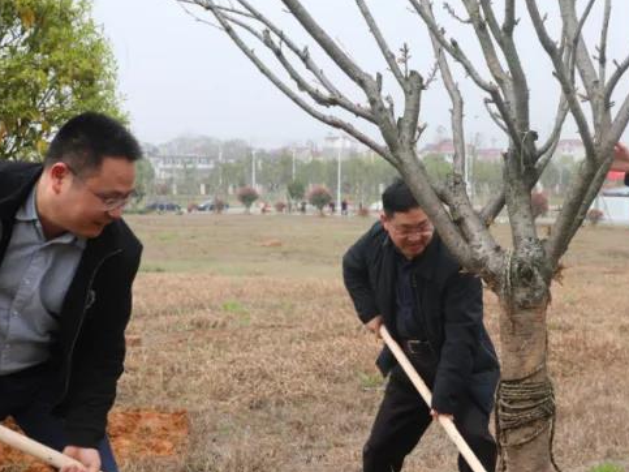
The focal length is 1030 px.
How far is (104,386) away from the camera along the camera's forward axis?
3.29 meters

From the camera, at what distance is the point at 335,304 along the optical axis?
45.8 ft

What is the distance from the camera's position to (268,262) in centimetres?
2624

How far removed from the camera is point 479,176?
74356 millimetres

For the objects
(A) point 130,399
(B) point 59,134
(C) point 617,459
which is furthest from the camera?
(A) point 130,399

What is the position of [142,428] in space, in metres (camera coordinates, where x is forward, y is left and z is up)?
(6.51, 1.07, -1.20)

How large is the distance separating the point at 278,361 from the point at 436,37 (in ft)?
19.8

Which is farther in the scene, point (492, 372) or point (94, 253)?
point (492, 372)

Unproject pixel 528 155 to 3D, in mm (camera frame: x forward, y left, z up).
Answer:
(3094, -643, 241)

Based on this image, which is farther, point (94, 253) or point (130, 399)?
point (130, 399)

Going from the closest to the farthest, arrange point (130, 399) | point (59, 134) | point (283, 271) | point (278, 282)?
point (59, 134) < point (130, 399) < point (278, 282) < point (283, 271)

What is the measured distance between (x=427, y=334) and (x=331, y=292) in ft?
36.8

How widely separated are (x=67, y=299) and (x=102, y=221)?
312 millimetres

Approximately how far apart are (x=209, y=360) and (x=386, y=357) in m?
4.32

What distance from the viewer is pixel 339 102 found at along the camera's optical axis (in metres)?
3.17

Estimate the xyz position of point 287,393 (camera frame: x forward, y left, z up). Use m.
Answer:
(7.73, 0.20, -1.18)

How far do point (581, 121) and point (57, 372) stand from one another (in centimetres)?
179

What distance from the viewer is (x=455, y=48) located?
3.06 metres

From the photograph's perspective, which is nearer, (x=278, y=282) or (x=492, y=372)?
(x=492, y=372)

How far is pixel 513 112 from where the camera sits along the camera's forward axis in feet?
10.1

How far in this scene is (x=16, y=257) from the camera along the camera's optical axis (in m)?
3.16

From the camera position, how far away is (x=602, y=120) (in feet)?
10.1

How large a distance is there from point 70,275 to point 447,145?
5.98 ft
